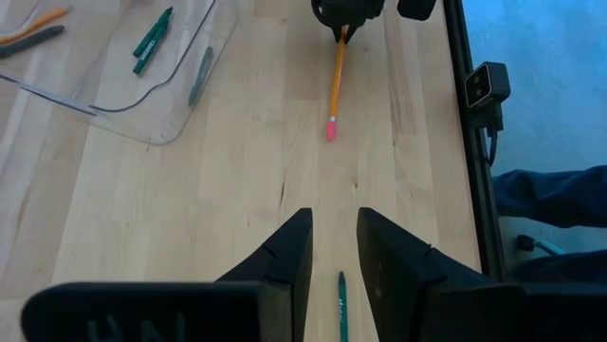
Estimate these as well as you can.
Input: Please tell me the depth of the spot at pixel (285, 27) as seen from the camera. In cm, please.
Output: 43.5
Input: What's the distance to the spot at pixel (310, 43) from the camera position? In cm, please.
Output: 42.9
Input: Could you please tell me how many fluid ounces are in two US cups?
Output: 16 US fluid ounces
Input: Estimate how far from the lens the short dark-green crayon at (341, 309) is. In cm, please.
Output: 32.9
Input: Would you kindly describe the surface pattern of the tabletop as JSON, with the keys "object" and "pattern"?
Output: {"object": "tabletop", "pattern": "wood grain in joined strips"}
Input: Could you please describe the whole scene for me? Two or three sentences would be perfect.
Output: A camera looks down on a light wooden tabletop, with dark gripper fingers at the bottom and another dark gripper at the top holding a slim writing tool. A clear plastic bin with a few items inside sits at the upper left, and a slender green item lies near the lower fingers. Beyond the table's dark edge on the right, there is a blue floor and what looks like dark blue clothing.
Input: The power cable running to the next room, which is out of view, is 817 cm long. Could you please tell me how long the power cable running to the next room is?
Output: The power cable is 817 cm long.
